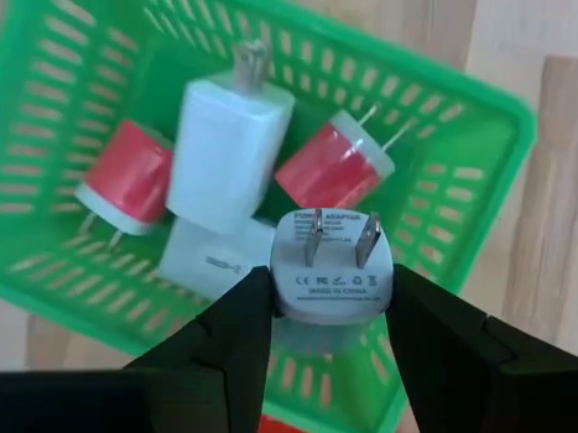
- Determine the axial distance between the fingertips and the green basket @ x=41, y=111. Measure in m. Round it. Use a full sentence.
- The green basket @ x=41, y=111 lies ahead of the gripper tips, along the gripper axis, by 0.05 meters.
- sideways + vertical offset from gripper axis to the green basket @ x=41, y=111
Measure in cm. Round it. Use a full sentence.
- The gripper should go 10 centimeters to the left and 4 centimeters up.
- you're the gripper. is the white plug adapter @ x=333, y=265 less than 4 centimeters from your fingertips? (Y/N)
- Y
